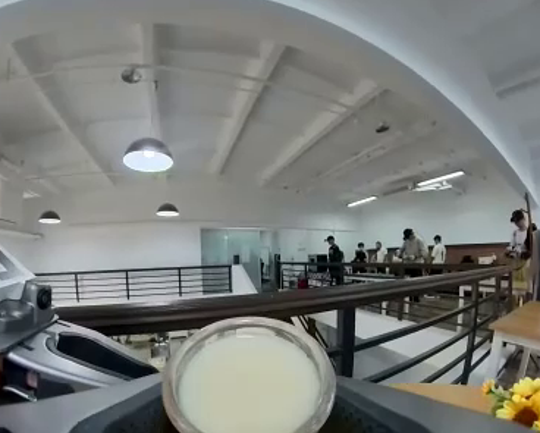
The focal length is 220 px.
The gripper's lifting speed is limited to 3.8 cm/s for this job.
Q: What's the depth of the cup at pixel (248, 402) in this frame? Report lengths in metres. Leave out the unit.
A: 0.05
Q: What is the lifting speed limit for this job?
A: The lifting speed limit is 3.8 cm/s.
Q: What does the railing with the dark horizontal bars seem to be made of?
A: Dark painted metal
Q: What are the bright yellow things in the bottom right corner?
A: They are yellow flowers.
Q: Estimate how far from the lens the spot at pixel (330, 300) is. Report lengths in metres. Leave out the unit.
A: 0.68
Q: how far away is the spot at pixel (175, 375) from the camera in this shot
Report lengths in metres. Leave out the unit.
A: 0.05
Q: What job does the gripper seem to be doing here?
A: Holding or carrying a round container
